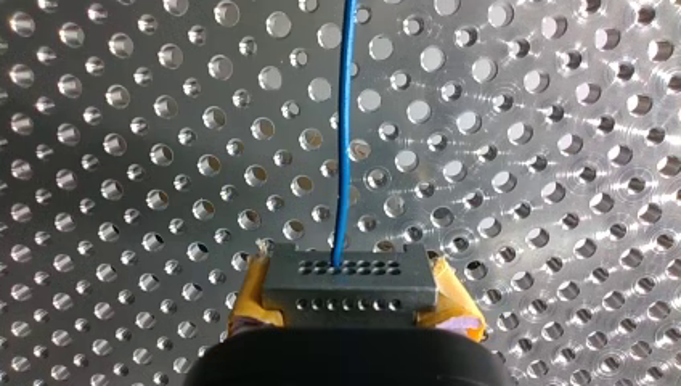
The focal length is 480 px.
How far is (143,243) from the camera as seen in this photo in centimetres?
21.6

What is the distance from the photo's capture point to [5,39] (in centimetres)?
19.3

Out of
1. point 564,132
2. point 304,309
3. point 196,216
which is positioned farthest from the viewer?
point 196,216

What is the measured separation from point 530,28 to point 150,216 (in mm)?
172

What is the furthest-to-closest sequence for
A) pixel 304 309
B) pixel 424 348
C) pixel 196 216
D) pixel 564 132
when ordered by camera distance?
pixel 196 216
pixel 564 132
pixel 304 309
pixel 424 348

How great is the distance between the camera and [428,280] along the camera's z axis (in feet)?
0.375

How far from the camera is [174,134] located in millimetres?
200

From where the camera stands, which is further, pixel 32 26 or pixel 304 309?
pixel 32 26

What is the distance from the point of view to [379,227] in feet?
0.676

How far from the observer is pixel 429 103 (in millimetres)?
190

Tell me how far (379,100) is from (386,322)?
10.2cm

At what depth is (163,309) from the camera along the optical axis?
8.89 inches

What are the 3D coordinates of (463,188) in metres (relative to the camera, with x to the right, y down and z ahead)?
(0.050, -0.007, 0.199)

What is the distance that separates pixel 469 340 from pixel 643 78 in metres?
0.152

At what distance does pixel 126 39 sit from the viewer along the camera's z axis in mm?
191

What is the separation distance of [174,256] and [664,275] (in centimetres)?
21.1

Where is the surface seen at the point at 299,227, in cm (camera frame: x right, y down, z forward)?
(-1.9, 0.9, 21.0)

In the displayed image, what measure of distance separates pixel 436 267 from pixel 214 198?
11.4 cm

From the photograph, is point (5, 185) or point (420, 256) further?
point (5, 185)

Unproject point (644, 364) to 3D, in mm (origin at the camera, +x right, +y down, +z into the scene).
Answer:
(135, 70, 217)

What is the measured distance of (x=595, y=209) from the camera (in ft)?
0.649

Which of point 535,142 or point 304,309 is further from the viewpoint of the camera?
point 535,142

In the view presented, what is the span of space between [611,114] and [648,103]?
0.045 ft
